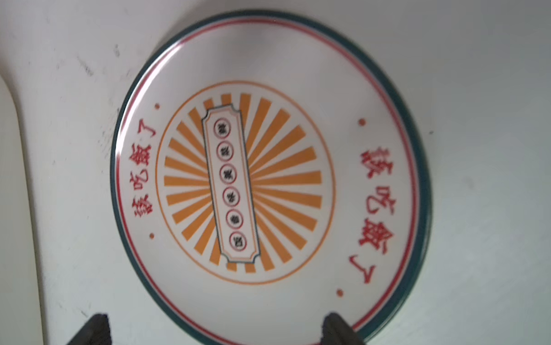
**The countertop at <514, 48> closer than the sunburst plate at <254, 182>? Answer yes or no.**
yes

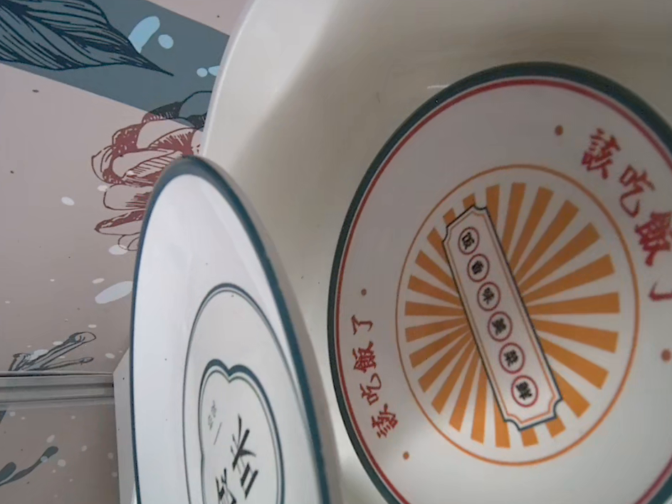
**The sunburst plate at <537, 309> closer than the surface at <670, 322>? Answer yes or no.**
no

